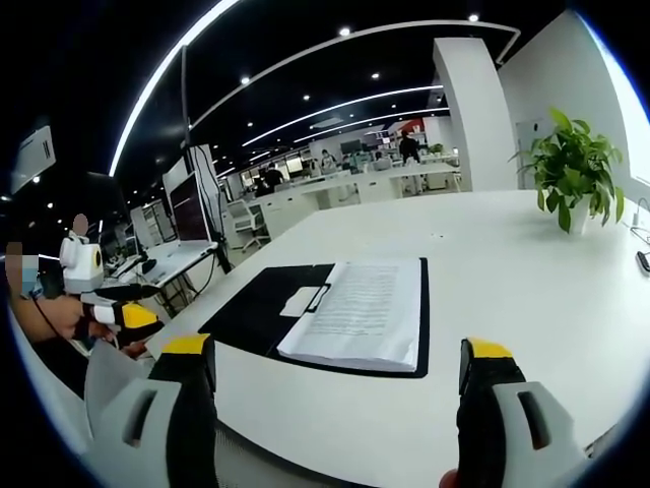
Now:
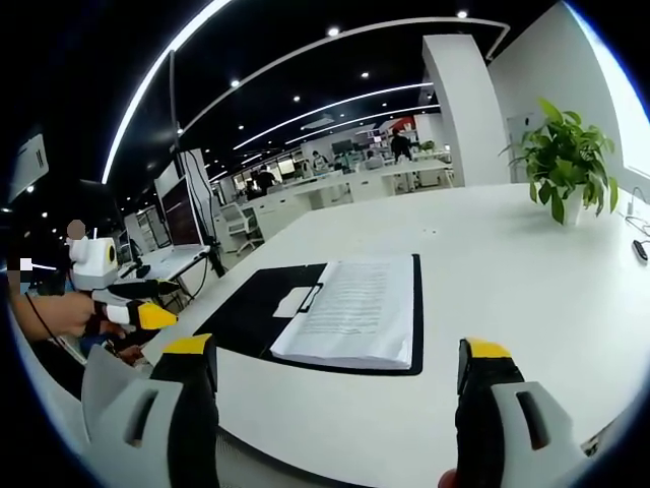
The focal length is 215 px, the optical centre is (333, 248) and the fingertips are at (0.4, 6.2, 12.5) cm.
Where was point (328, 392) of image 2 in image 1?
[333, 393]
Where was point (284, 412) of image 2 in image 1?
[290, 411]
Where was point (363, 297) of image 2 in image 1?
[370, 299]
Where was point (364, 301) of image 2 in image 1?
[371, 303]
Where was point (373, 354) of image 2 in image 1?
[380, 356]
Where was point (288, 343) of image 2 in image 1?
[295, 342]
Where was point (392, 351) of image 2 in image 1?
[399, 353]
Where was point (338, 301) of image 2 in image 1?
[346, 302]
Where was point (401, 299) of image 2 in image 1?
[408, 302]
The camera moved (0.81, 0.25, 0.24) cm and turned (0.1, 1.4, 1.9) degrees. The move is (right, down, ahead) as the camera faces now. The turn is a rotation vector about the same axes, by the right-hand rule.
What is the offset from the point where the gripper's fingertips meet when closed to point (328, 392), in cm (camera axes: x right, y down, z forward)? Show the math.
Match in image 1: (333, 393)
Lens distortion: too large to triangulate
Estimated depth ≈ 23.0 cm
Right of the camera ≈ -0.7 cm
Down from the camera ≈ 18.5 cm
Offset = (right, down, depth) − fingertips = (-0.7, 18.5, 23.0) − (0.4, 6.2, 12.5) = (-1.1, 12.3, 10.5) cm
Between the fingers? no
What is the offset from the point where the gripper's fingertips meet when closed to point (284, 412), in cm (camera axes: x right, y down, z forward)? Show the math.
Match in image 1: (290, 411)
Lens distortion: too large to triangulate
Estimated depth ≈ 21.0 cm
Right of the camera ≈ -6.3 cm
Down from the camera ≈ 20.9 cm
Offset = (right, down, depth) − fingertips = (-6.3, 20.9, 21.0) − (0.4, 6.2, 12.5) = (-6.7, 14.7, 8.5) cm
Between the fingers? no
